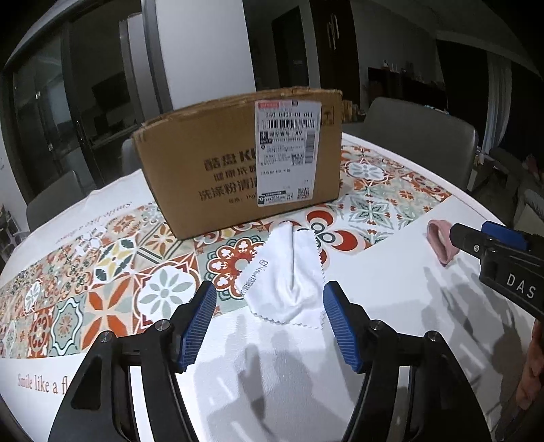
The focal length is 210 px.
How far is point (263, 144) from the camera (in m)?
0.206
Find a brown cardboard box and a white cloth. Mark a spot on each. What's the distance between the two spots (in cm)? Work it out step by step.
Brown cardboard box: pixel (197, 149), depth ~ 19.0 cm
White cloth: pixel (282, 283), depth ~ 19.0 cm
Difference in the image plane ~ 15.4 cm
Depth difference = 19.0 - 19.0 = 0.0 cm
Total distance = sqrt(difference in the image plane**2 + depth difference**2) = sqrt(15.4**2 + 0.0**2) = 15.4 cm
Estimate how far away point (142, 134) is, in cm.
16.1
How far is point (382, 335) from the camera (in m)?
0.066
